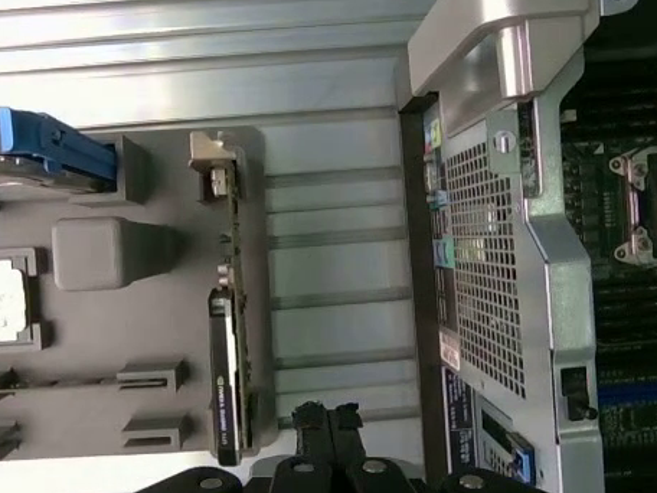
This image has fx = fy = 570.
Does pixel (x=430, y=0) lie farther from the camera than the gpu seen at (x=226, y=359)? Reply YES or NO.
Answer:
YES.
